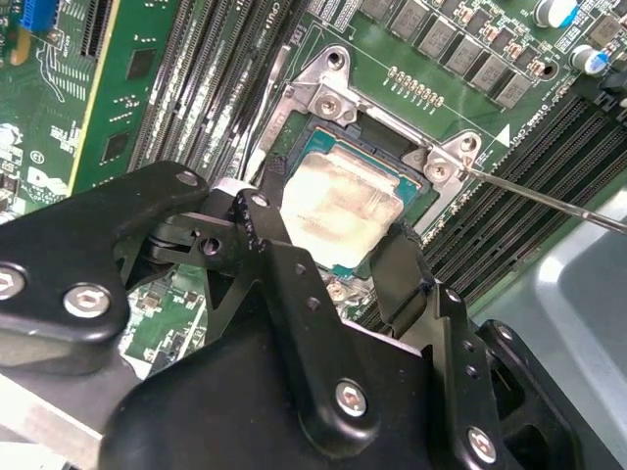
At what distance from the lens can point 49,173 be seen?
154mm

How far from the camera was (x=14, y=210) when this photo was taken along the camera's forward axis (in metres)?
0.164

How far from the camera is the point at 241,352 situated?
0.222 ft

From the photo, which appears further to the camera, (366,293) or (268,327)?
(366,293)

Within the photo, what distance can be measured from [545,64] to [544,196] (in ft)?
0.156

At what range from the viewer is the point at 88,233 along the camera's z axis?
7.1 centimetres

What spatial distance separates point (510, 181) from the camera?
0.145m

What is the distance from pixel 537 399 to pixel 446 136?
8.8 cm

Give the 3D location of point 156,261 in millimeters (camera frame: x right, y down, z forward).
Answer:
(-38, 7, 95)

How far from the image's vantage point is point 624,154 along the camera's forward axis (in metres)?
0.137

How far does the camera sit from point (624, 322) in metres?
0.130

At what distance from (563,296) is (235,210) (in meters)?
0.134

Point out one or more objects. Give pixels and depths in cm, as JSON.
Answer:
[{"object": "thin locking lever", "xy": [549, 200], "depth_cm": 14.5}]

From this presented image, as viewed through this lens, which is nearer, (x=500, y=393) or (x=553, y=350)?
(x=500, y=393)

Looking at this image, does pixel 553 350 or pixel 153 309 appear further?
pixel 153 309

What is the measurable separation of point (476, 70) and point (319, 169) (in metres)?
0.060

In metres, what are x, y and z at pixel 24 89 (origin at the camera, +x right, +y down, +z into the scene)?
(-0.101, -0.051, 0.135)

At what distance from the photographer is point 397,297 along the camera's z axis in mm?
129
